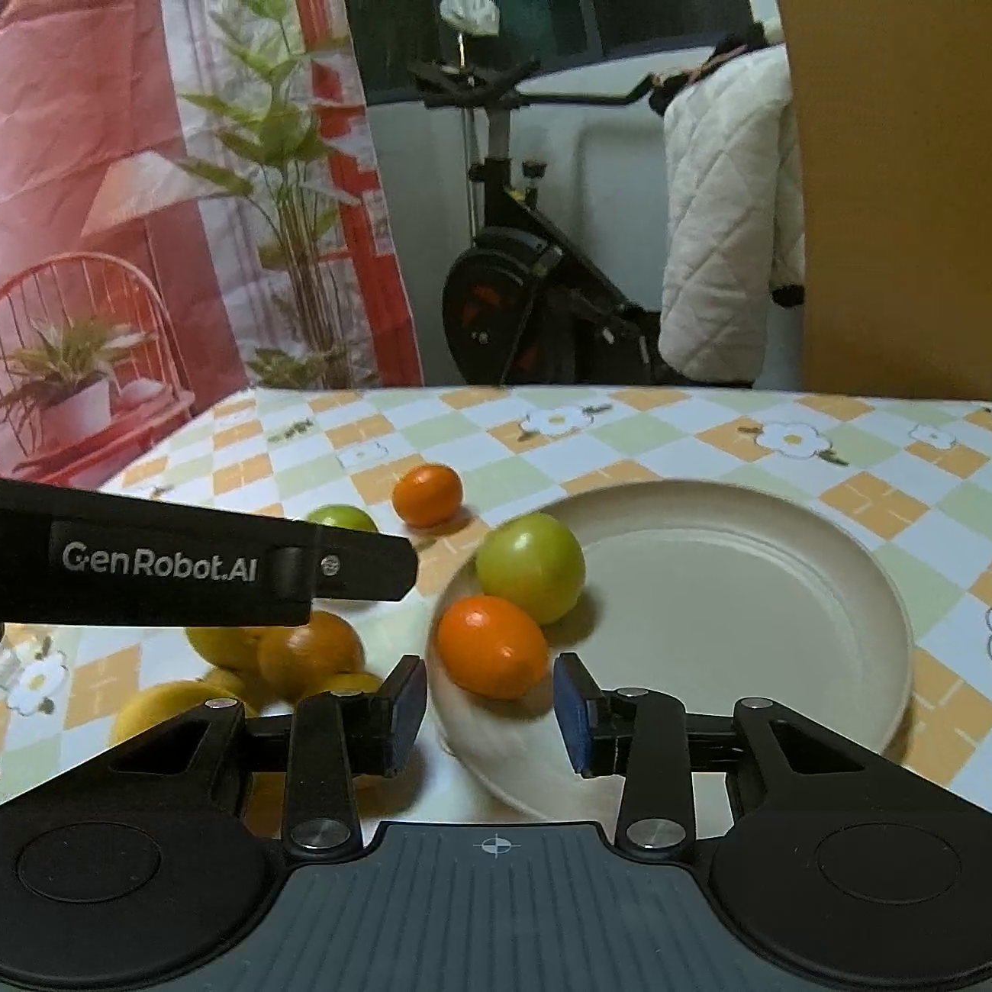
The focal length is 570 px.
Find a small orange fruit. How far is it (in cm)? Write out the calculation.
Pixel: (492, 648)
Edge pixels: (477, 694), (508, 602)
Span in the image = sqrt((508 - 477)^2 + (694 - 602)^2) = 97 px
Real span ≈ 3.7 cm
Distance = focal length * real span / span in the image = 570 * 3.7 / 97 = 21.7 cm
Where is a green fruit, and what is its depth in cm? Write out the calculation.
Pixel: (530, 563)
Edge pixels: (486, 536), (581, 590)
Span in the image = sqrt((581 - 486)^2 + (590 - 536)^2) = 109 px
Real span ≈ 4.6 cm
Distance = focal length * real span / span in the image = 570 * 4.6 / 109 = 24.1 cm
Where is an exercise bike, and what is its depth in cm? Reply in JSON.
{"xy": [530, 311], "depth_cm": 122.0}
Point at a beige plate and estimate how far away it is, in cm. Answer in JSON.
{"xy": [721, 594], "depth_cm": 24.4}
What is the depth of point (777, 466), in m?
0.332
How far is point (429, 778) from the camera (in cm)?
20.0
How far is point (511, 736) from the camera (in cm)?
20.6
